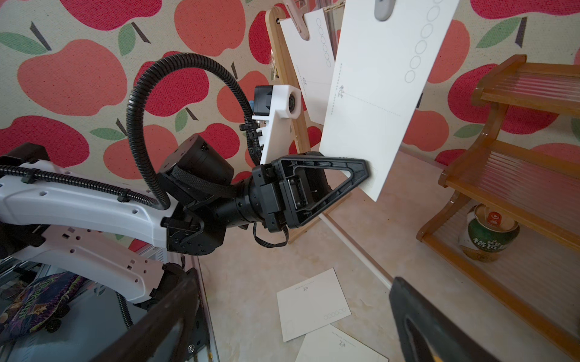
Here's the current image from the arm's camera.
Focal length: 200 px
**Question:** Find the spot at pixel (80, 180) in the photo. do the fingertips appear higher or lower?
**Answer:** Lower.

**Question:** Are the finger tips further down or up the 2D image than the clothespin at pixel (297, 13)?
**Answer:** Down.

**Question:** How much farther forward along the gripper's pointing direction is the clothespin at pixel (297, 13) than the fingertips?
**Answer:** Around 0.218 meters.

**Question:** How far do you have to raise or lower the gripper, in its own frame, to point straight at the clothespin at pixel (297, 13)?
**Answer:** 0.138 meters up.

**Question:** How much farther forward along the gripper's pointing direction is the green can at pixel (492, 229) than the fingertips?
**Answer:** Around 0.195 meters.

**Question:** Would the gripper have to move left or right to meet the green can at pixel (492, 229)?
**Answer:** Right.

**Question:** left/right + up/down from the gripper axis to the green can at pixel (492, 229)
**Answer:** 0.320 meters right; 0.131 meters down.

